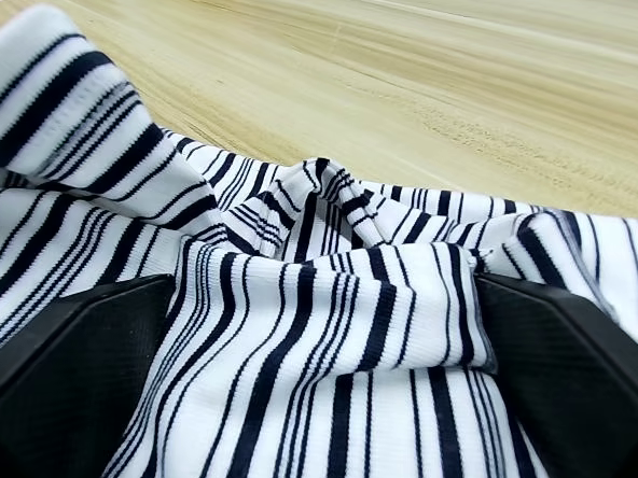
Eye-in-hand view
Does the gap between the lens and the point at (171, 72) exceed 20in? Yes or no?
no
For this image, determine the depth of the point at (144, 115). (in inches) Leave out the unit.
3.5
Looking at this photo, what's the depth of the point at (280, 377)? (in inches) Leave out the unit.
2.8
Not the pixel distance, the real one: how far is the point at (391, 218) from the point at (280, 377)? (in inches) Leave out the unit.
2.7
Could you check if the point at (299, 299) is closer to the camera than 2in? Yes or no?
no
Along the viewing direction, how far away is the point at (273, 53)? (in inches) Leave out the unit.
9.8
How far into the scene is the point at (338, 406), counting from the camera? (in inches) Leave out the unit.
2.7
